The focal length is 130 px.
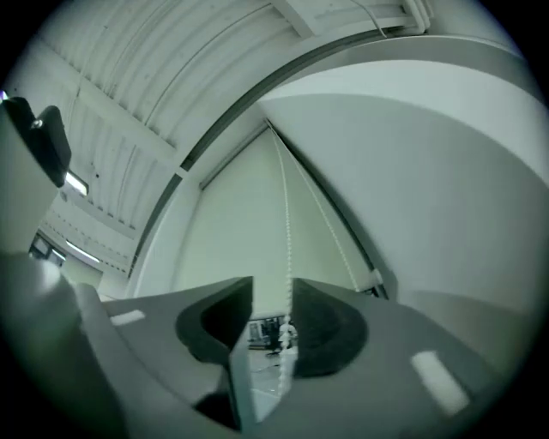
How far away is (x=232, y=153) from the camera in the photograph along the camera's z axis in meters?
0.83

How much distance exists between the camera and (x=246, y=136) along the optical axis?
0.78m

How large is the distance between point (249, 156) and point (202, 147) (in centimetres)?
54.9

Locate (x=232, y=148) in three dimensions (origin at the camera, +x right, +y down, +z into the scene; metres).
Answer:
(-0.297, -0.476, 0.821)

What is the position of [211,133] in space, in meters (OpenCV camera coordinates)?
(-0.480, -0.636, 0.830)

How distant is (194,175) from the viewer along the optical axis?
929 mm

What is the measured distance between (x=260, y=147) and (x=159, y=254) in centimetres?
74.2

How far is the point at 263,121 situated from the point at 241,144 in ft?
0.70

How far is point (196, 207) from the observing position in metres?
0.80

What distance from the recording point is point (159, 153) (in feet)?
2.75

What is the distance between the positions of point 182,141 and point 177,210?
650 mm

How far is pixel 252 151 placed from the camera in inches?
26.83

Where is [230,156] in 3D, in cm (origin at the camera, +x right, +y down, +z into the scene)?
(-31.1, -42.5, 83.9)

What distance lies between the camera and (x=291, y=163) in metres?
0.40

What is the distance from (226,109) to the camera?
749 mm

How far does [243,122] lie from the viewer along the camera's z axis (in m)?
0.72
